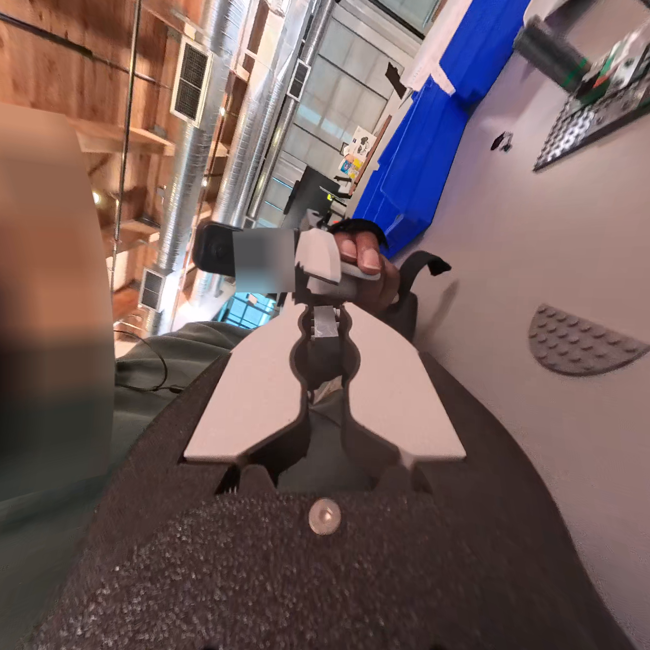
Seen from the camera, pixel (54, 34) lies at a depth of 6.9 feet.
The picture puts pixel (119, 11) at a depth of 8.4 feet.
Looking at pixel (637, 37) and pixel (480, 451), the one further back is pixel (637, 37).
From pixel (637, 37) to pixel (136, 202) it is 16.2 feet.
The distance of pixel (440, 55) from pixel (119, 11) is about 12.5 feet.
From the lens, pixel (176, 252) is about 13.1 feet away.
Pixel (440, 55) has a depth from the camera of 1.9 feet.
